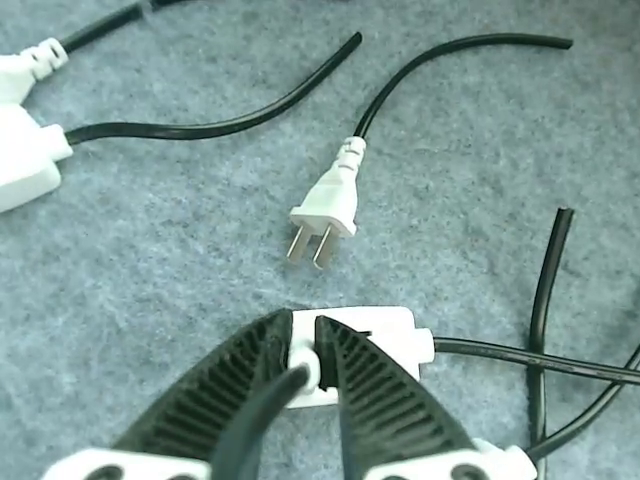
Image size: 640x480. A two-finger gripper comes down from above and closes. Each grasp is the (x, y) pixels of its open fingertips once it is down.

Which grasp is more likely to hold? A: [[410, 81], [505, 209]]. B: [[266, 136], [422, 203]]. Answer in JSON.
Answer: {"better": "B", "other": "misses"}

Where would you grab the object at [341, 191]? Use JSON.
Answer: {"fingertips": [[318, 125], [392, 160]]}

